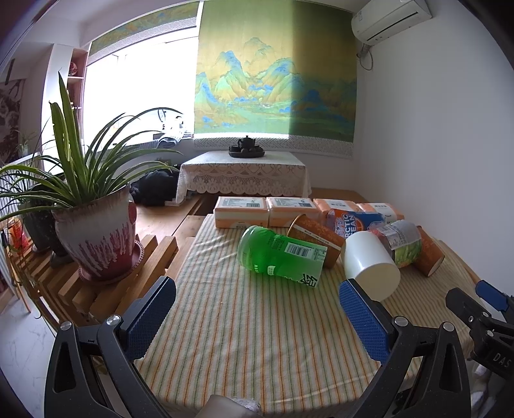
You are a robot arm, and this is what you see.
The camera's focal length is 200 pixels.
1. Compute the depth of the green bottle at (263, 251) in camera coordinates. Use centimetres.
25.9 centimetres.
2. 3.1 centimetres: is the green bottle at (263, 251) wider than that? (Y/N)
Y.
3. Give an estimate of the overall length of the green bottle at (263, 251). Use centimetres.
11.5 centimetres.
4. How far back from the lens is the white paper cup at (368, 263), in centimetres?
20.9 centimetres.
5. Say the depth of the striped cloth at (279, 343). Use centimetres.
18.5 centimetres.
